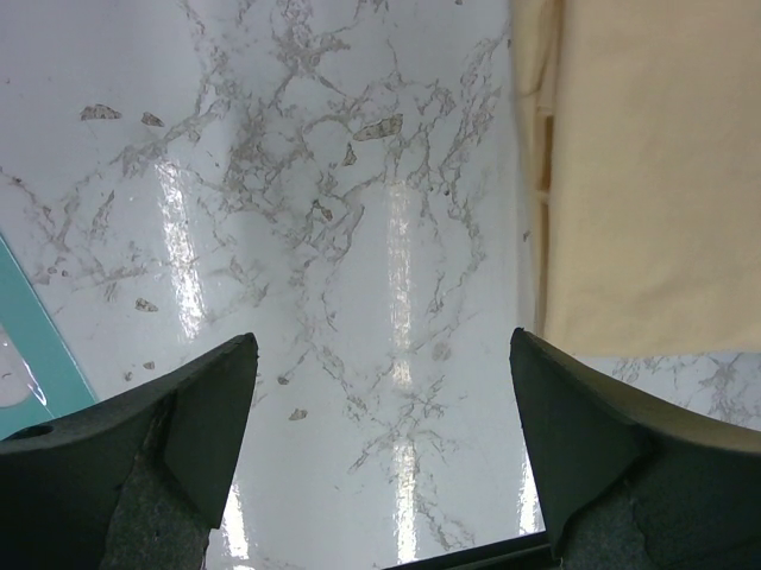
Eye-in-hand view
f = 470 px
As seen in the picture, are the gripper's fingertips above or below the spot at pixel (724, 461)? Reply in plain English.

In the picture, the gripper's fingertips are above the spot at pixel (724, 461).

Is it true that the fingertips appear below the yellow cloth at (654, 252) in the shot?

Yes.

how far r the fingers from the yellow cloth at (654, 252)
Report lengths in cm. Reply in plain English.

Straight-line range from the fingertips to the yellow cloth at (654, 252): 17.4 cm.

